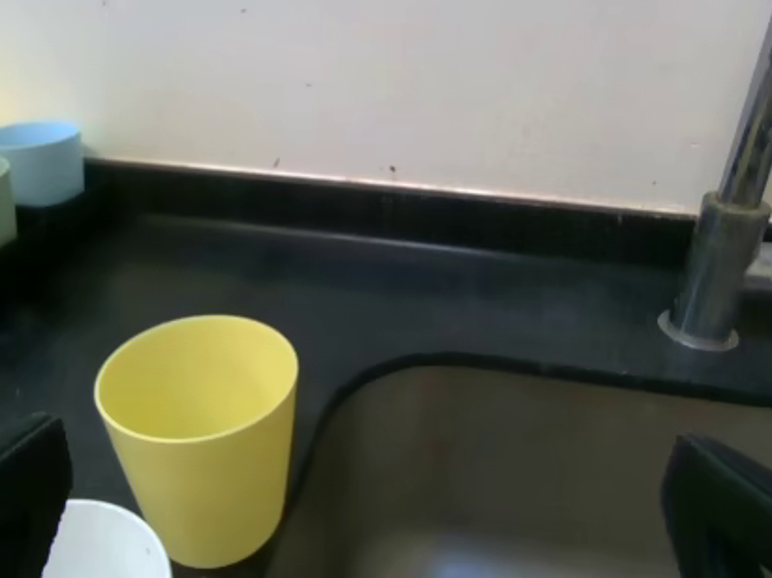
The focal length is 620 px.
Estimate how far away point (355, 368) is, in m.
0.36
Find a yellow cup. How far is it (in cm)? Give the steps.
Position in the image: (198, 380)
Edges: (173, 321), (262, 544)
Apparent span = sqrt((262 - 173)^2 + (544 - 321)^2) = 240 px
Physical span: about 10.0 cm
Distance = focal length * physical span / apparent span = 620 * 10.0 / 240 = 25.8 cm
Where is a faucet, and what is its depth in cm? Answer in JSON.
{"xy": [737, 261], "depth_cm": 35.4}
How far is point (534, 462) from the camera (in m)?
0.38
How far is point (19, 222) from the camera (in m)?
0.46
